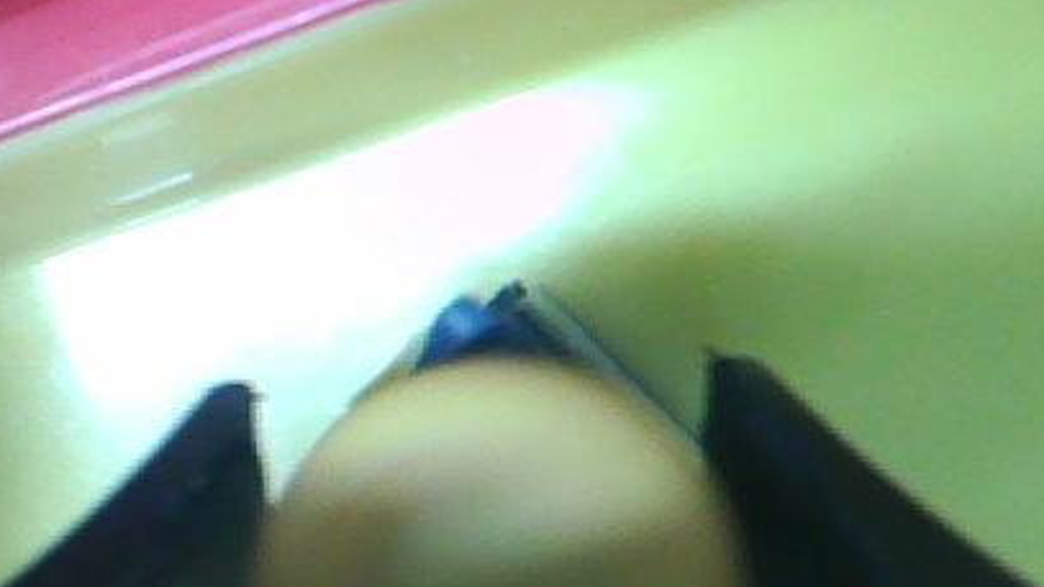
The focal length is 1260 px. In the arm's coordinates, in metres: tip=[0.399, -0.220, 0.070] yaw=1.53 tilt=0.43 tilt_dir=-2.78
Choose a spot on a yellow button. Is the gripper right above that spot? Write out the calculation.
Yellow button: at (498, 578)
Going straight down, the gripper lands at: (503, 470)
Offset right in the image ≈ 0.004 m
Offset up in the image ≈ -0.002 m
Image right, in the arm's axes = (cos(yaw), sin(yaw)) = (cos(1.53), sin(1.53)) = (0.041, 0.999)
Image up, in the arm's axes = (-sin(yaw), cos(yaw)) = (-0.999, 0.041)
Move = offset right · image right + offset up · image up = 0.004 · (0.041, 0.999) + (-0.002) · (-0.999, 0.041) = (0.002, 0.004) m
New position = tip + move = (0.399, -0.220) + (0.002, 0.004) = (0.401, -0.216) m
Length of the move = √(0.002² + 0.004²) = 0.004 m
Lined up (within 0.02 m)? 0.004 < 0.02, so yes
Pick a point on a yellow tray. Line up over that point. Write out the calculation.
Yellow tray: at (993, 206)
Going straight down, the gripper lands at: (503, 470)
Offset right in the image ≈ 0.054 m
Offset up in the image ≈ 0.021 m
Image right, in the arm's axes = (cos(yaw), sin(yaw)) = (cos(1.53), sin(1.53)) = (0.041, 0.999)
Image up, in the arm's axes = (-sin(yaw), cos(yaw)) = (-0.999, 0.041)
Move = offset right · image right + offset up · image up = 0.054 · (0.041, 0.999) + 0.021 · (-0.999, 0.041) = (-0.019, 0.055) m
New position = tip + move = (0.399, -0.220) + (-0.019, 0.055) = (0.380, -0.165) m
Length of the move = √((-0.019)² + 0.055²) = 0.058 m
Lined up before the move (within 0.02 m)? 0.058 ≥ 0.02, so no
